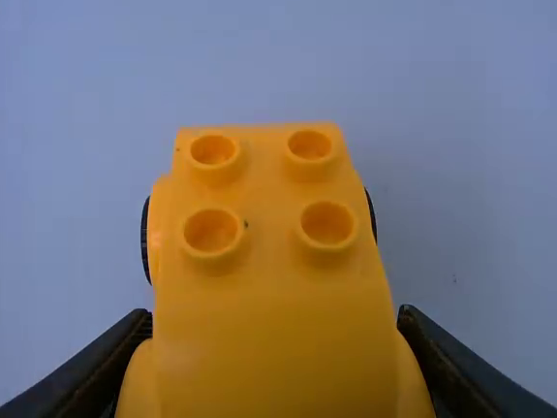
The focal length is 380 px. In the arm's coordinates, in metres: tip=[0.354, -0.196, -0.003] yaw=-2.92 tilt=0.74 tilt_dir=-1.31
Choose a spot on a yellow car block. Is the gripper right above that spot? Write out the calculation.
Yellow car block: at (269, 244)
Going straight down, the gripper lands at: (273, 329)
Offset right in the picture ≈ 0.000 m
Offset up in the picture ≈ 0.015 m
Picture right, in the arm's axes = (cos(yaw), sin(yaw)) = (cos(-2.92), sin(-2.92)) = (-0.976, -0.220)
Picture up, in the arm's axes = (-sin(yaw), cos(yaw)) = (0.220, -0.976)
Move = offset right · picture right + offset up · picture up = 0.000 · (-0.976, -0.220) + 0.015 · (0.220, -0.976) = (0.003, -0.015) m
Target = tip + move = (0.354, -0.196) + (0.003, -0.015) = (0.357, -0.211) m
Distance to move = √(0.003² + (-0.015)²) = 0.015 m
Lined up (within 0.02 m)? 0.015 < 0.02, so yes
